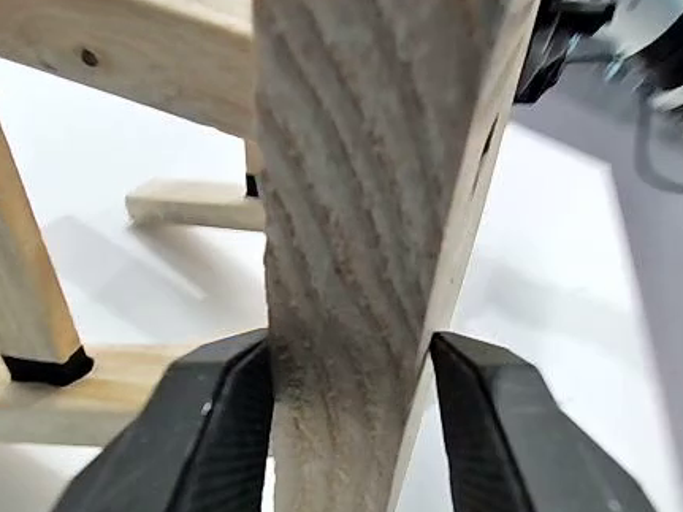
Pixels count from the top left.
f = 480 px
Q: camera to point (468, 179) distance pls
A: 83 millimetres
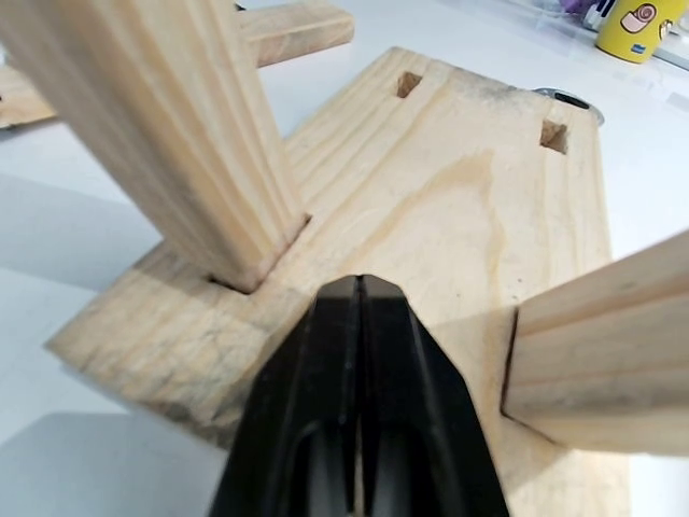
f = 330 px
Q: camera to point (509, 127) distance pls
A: 161 millimetres
